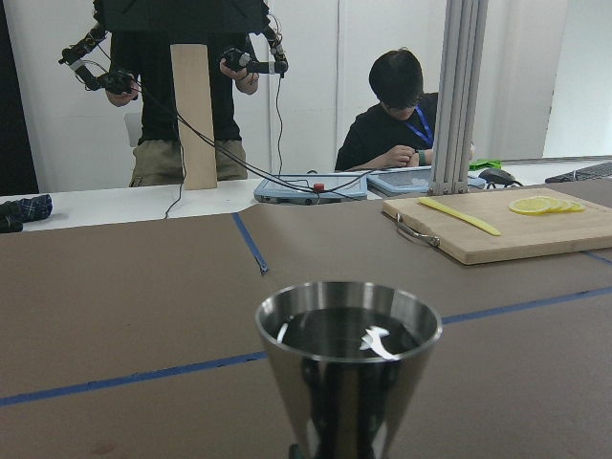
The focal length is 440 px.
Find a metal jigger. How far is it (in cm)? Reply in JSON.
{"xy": [349, 344], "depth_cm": 20.1}
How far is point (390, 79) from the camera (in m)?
1.692
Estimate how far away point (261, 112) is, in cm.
255.9
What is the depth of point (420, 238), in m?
0.600
